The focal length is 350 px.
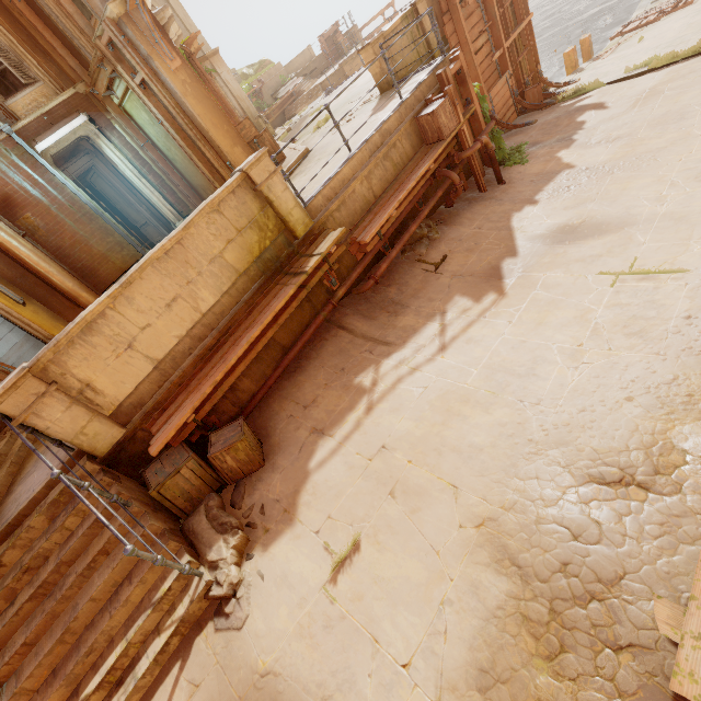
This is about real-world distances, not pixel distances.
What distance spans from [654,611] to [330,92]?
24.0 metres

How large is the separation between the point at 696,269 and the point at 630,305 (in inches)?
37.1

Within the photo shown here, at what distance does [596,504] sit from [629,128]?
10.2 metres

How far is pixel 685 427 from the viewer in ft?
11.0

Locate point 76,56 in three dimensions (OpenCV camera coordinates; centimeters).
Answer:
(-750, -804, 958)

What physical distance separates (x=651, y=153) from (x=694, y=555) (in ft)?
28.3

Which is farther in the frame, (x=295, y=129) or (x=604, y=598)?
(x=295, y=129)

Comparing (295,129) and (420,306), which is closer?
(420,306)

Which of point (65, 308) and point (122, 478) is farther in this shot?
point (65, 308)

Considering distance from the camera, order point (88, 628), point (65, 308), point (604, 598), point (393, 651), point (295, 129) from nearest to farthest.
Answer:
1. point (604, 598)
2. point (393, 651)
3. point (88, 628)
4. point (65, 308)
5. point (295, 129)

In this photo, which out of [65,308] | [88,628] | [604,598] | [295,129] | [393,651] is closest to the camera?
[604,598]

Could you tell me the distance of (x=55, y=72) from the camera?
9.52 m

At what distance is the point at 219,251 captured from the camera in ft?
19.0

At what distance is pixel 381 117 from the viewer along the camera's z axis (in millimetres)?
8086

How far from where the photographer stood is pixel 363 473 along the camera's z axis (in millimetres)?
4566

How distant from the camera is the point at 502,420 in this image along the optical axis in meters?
4.36

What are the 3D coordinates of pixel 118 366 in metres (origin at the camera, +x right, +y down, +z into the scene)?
(-3.37, 0.23, 5.11)

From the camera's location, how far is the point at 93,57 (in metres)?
8.98

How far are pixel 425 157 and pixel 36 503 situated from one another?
9.28 m

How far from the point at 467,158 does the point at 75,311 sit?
1173 centimetres

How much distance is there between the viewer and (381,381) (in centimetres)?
564

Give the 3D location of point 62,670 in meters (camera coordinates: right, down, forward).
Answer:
(-3.13, 3.48, 3.81)

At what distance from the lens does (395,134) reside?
7.71 meters
